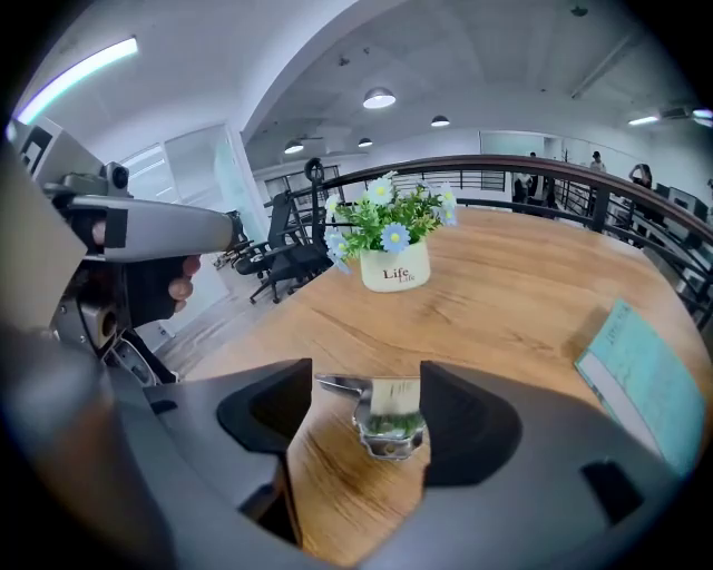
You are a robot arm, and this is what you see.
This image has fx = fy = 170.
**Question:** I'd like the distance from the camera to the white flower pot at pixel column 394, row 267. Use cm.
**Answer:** Maybe 25.4 cm.

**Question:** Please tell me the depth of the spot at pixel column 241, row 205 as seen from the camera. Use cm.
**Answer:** I'd say 239.8 cm.

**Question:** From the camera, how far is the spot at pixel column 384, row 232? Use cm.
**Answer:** 18.8 cm from the camera.

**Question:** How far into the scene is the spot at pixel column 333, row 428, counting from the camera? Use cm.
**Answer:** Estimated at 13.1 cm.

